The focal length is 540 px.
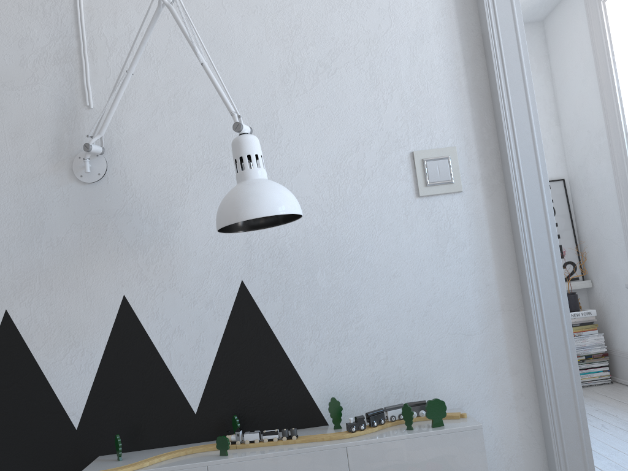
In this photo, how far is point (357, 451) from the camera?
4.19ft

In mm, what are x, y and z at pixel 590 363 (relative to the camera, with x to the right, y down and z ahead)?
(2037, 914, 4010)

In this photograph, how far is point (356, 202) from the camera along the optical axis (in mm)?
1504

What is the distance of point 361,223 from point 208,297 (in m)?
0.46

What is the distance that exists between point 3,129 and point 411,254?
1.17 meters

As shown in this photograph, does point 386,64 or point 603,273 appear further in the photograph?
point 603,273

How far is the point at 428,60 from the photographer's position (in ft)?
5.06

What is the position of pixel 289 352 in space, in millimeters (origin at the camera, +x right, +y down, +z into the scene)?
(-67, 303, 1466)

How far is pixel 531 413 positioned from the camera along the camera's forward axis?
4.81ft

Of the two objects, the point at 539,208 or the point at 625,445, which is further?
the point at 625,445

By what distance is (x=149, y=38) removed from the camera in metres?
1.53

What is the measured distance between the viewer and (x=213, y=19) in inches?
60.5

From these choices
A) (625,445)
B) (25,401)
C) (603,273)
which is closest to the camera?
(25,401)

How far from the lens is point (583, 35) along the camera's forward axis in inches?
156

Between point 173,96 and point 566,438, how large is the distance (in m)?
1.40

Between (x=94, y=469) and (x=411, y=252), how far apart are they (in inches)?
38.2

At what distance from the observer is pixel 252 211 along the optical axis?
3.80 feet

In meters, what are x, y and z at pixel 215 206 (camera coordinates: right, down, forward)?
(-0.27, -0.09, 1.49)

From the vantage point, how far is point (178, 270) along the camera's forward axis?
148cm

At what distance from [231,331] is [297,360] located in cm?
20

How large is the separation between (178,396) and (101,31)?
1032mm

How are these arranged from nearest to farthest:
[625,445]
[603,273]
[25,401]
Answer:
1. [25,401]
2. [625,445]
3. [603,273]
